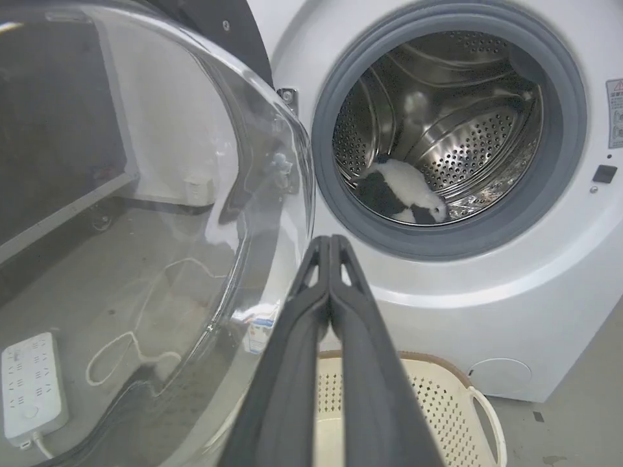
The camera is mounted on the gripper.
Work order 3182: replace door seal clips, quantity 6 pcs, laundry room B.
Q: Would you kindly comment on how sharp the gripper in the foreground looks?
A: The gripper in the foreground looks blurry and out of focus.
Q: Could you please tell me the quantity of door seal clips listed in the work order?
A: 6 pcs
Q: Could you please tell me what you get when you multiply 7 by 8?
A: Multiplying 7 by 8 gives 56.
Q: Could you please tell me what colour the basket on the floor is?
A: Cream or pale beige
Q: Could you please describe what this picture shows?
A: A gripper points toward an open front-loading washing machine with a black and white item in its drum and a perforated basket on the floor below.
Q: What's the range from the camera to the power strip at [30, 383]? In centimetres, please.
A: By my estimate, the power strip at [30, 383] is 62.6 centimetres from the camera.
